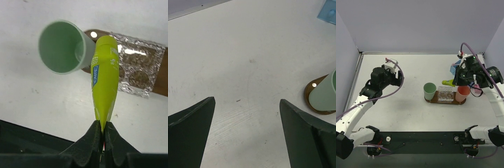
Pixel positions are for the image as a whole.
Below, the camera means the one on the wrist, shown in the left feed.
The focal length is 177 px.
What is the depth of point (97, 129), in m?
0.116
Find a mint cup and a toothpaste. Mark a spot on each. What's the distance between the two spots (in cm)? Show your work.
Mint cup: pixel (59, 45), depth ≈ 34.6 cm
Toothpaste: pixel (105, 75), depth ≈ 16.5 cm
Offset across the image ≈ 12.4 cm
Depth offset = 34.6 - 16.5 = 18.1 cm
Straight-line distance = √(offset across the image² + depth offset²) = √(12.4² + 18.1²) = 21.9 cm
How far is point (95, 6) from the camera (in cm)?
41.2
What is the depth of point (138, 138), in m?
0.455
